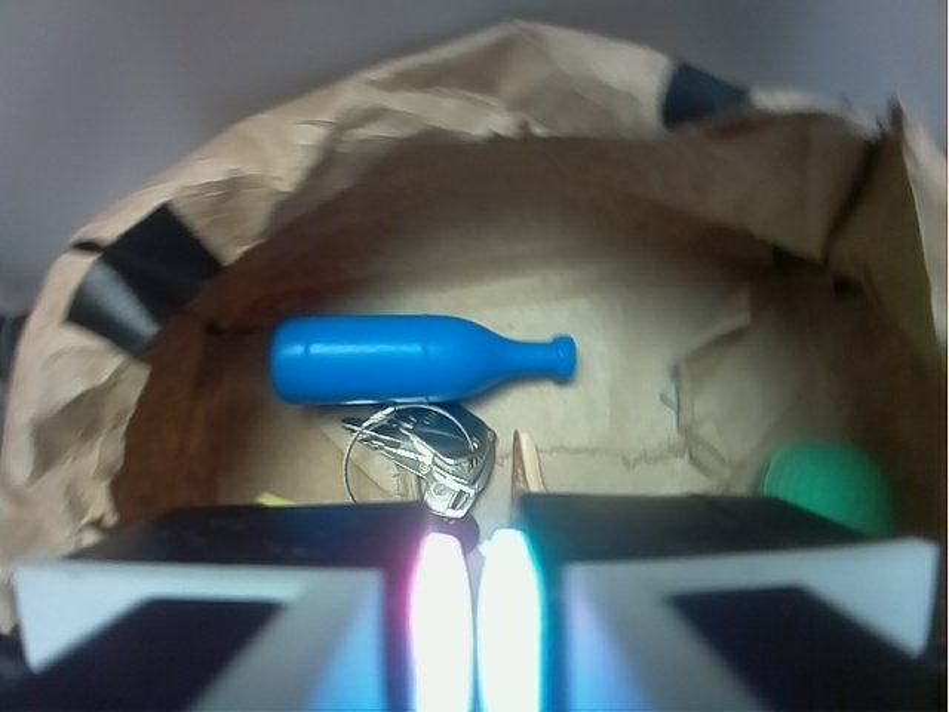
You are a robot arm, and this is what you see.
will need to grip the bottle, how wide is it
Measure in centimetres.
Approximately 3.1 centimetres.
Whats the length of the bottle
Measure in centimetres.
Looks like 11.3 centimetres.
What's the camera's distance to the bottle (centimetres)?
Looks like 17.3 centimetres.
